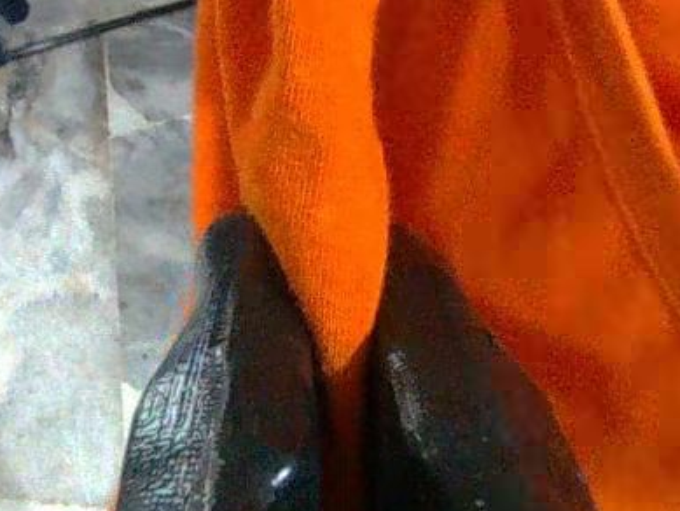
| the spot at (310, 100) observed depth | 6.8cm. |
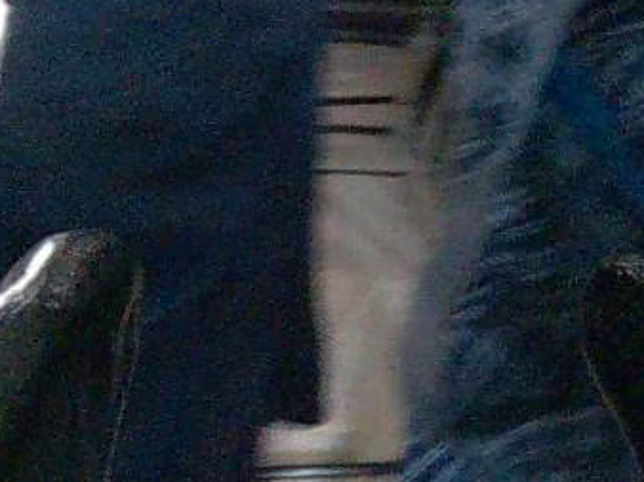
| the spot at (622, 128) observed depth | 27.4cm. |
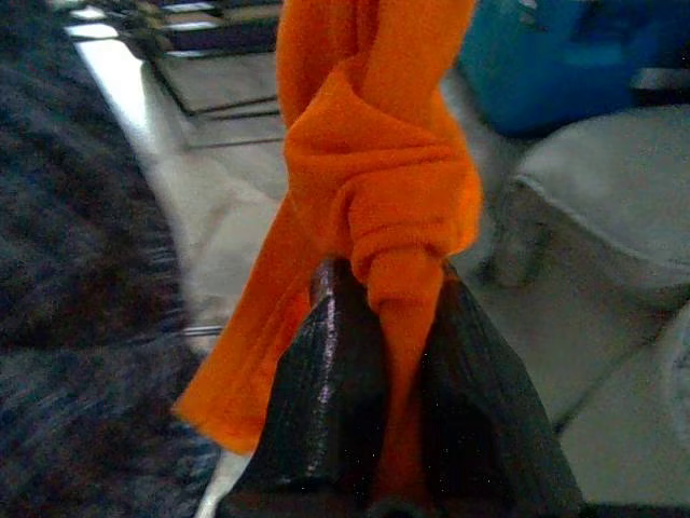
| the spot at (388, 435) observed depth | 6.4cm. |
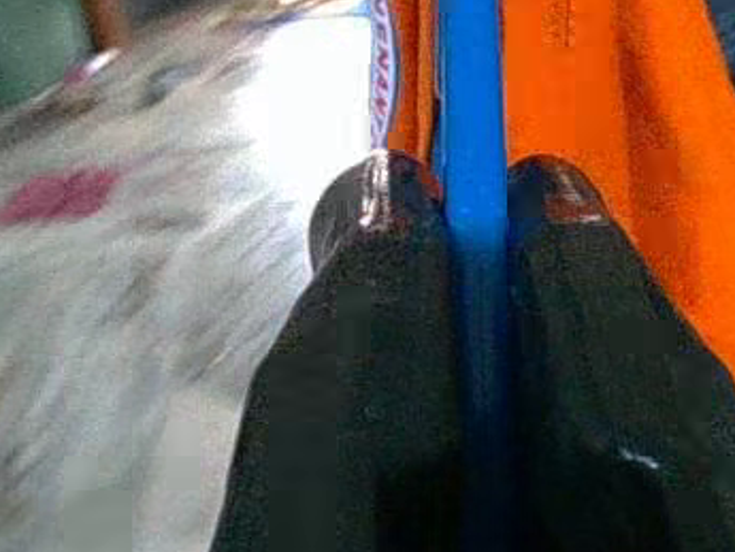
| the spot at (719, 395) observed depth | 6.4cm. |
